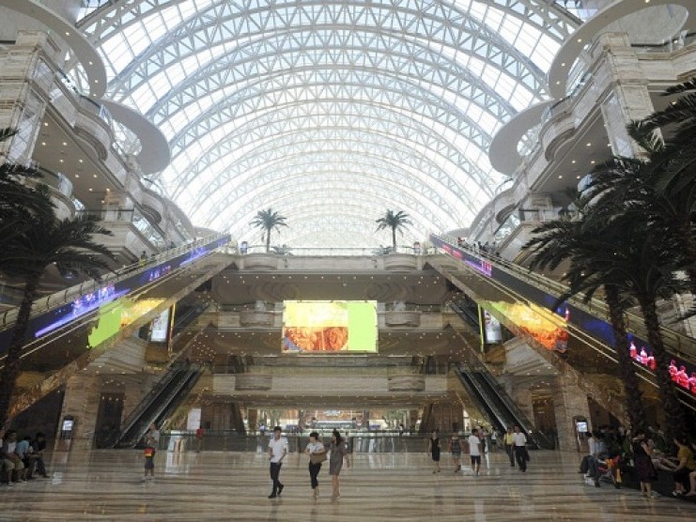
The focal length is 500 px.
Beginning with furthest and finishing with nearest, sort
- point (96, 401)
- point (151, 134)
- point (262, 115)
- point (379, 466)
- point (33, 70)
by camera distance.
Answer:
point (262, 115), point (151, 134), point (96, 401), point (33, 70), point (379, 466)

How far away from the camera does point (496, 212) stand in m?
44.5

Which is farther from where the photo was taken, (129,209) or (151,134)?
(151,134)

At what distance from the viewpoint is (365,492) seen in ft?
36.1

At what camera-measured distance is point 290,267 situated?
134ft

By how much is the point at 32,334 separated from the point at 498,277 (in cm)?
1918

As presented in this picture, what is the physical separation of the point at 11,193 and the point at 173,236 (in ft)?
125

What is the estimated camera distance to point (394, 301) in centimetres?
4320

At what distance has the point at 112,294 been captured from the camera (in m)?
19.1

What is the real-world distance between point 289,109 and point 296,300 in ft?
91.5

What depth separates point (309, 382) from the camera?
136 ft

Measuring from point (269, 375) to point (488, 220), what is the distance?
83.3 ft

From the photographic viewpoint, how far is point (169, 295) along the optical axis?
25.2 m

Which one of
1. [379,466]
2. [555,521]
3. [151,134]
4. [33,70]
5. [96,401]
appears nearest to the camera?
[555,521]

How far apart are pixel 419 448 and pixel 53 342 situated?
19039 mm

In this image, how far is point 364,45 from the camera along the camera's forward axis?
4865 centimetres

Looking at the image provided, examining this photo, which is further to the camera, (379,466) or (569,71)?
(569,71)

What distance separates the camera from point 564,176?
112 feet

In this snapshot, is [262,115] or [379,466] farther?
[262,115]

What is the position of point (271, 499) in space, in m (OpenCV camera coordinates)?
(-1.49, 4.68, 9.67)

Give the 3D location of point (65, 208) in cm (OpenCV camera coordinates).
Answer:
(-1472, -271, 2548)

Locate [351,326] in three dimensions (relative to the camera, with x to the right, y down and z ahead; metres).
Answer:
(0.30, 5.33, 40.52)

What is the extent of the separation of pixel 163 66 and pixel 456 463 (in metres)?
41.0
